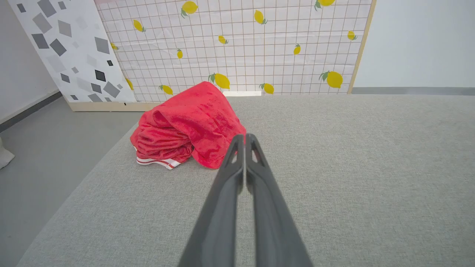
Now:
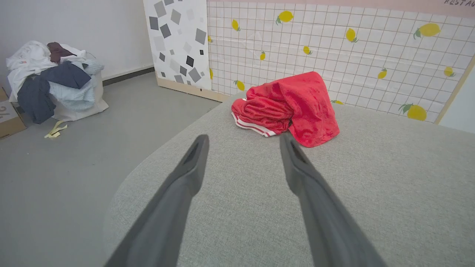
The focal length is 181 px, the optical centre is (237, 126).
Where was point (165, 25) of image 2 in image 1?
[55, 40]
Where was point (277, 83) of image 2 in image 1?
[158, 112]
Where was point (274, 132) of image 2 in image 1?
[177, 162]
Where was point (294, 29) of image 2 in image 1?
[203, 20]
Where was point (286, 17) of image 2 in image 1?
[191, 9]
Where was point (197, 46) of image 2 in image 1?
[102, 57]
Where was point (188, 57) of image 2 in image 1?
[97, 71]
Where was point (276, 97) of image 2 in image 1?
[164, 125]
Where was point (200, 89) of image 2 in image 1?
[124, 103]
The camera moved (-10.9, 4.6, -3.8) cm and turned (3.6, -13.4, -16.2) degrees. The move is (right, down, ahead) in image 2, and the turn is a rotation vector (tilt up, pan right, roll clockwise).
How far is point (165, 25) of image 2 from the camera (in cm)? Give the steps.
Match in image 1: (55, 40)
Lens distortion: too large to triangulate
Depth ≈ 119.5 cm
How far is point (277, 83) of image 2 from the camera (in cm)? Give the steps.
Match in image 1: (158, 112)
Lens distortion: small
With the camera's turn undone = (158, 112) rotated by (-3.6, 13.4, 16.2) degrees = (209, 110)
Shift in x = 209 - 277 = -68 px
Pixels from centre = 209 - 237 = -28 px
Depth = (focal length · move right - pixels from centre · move ahead) / shift = (181 · (-10.9) - (-28) · (-3.8)) / (-68) = (-1972.9 - 106.4) / (-68) = -2079.3 / (-68) = 30.6 cm
